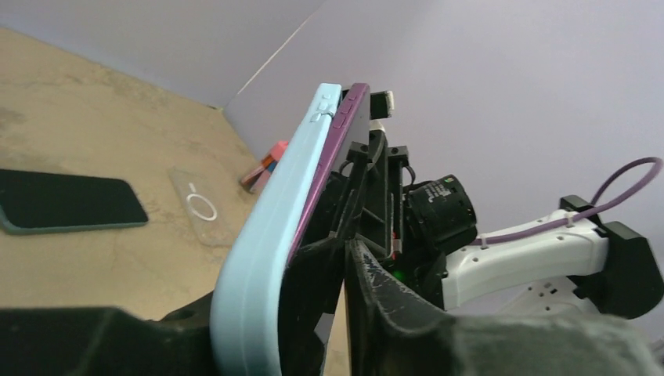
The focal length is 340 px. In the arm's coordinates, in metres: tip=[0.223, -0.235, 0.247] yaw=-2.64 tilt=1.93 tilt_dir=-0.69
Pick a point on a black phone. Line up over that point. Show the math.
Black phone: at (52, 203)
Where the gripper would land: below the image
Gap right in the image ≈ -0.161 m
Gap up in the image ≈ 0.176 m
Image right, in the arm's axes = (cos(yaw), sin(yaw)) = (cos(-2.64), sin(-2.64)) = (-0.877, -0.481)
Image up, in the arm's axes = (-sin(yaw), cos(yaw)) = (0.481, -0.877)
Move = gap right × image right + gap up × image up = -0.161 × (-0.877, -0.481) + 0.176 × (0.481, -0.877) = (0.226, -0.077) m
Goal = tip + move = (0.223, -0.235) + (0.226, -0.077) = (0.449, -0.312) m
Distance to move = √(0.226² + (-0.077)²) = 0.239 m
Lined up to begin with (within 0.02 m)? 0.239 ≥ 0.02, so no
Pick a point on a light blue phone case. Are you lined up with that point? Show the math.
Light blue phone case: at (245, 298)
Where the gripper would land: below the image
Gap right in the image ≈ -0.027 m
Gap up in the image ≈ -0.074 m, after correcting for the viewing angle (in raw pixels, the point is above the landing spot)
Image right, in the arm's axes = (cos(yaw), sin(yaw)) = (cos(-2.64), sin(-2.64)) = (-0.877, -0.481)
Image up, in the arm's axes = (-sin(yaw), cos(yaw)) = (0.481, -0.877)
Move = gap right × image right + gap up × image up = -0.027 × (-0.877, -0.481) + (-0.074) × (0.481, -0.877) = (-0.012, 0.078) m
Goal = tip + move = (0.223, -0.235) + (-0.012, 0.078) = (0.211, -0.157) m
Distance to move = √((-0.012)² + 0.078²) = 0.079 m
Lined up (within 0.02 m)? 0.079 ≥ 0.02, so no
